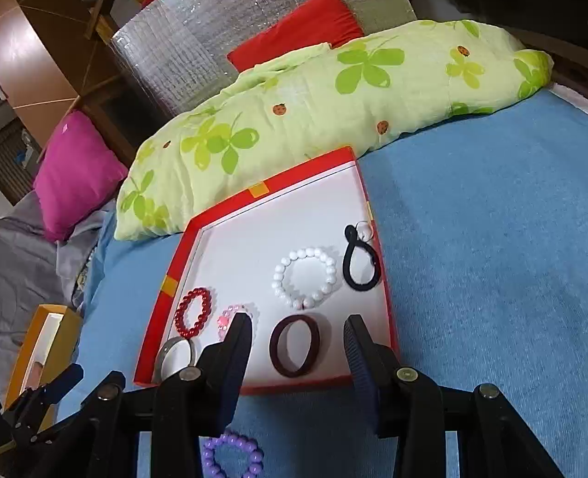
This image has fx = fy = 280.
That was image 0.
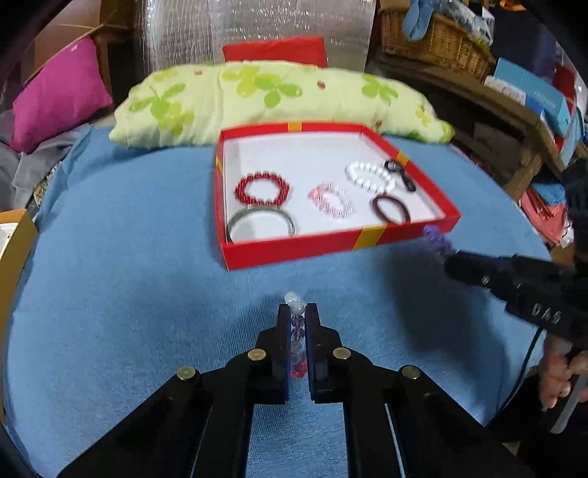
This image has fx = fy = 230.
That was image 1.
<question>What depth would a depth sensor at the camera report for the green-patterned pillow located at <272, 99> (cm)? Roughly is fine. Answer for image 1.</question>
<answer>approx. 33 centimeters</answer>
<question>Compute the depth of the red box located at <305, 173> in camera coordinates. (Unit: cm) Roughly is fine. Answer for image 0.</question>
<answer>approx. 36 centimeters</answer>
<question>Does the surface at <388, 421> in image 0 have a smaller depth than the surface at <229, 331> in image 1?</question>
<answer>yes</answer>
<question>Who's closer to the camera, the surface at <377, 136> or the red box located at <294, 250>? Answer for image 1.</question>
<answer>the red box located at <294, 250></answer>
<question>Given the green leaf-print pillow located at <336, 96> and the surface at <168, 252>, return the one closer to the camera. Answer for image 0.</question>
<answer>the green leaf-print pillow located at <336, 96></answer>
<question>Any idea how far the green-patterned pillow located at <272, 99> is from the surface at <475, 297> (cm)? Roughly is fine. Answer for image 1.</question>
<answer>approx. 42 centimeters</answer>
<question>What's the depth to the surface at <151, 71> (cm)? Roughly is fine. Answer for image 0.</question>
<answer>approx. 82 centimeters</answer>
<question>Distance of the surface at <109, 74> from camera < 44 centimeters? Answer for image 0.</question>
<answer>no</answer>
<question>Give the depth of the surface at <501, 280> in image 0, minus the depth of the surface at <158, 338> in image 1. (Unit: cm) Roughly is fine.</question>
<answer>3 centimeters</answer>
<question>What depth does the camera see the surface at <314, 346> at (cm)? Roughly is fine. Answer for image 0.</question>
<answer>approx. 20 centimeters</answer>
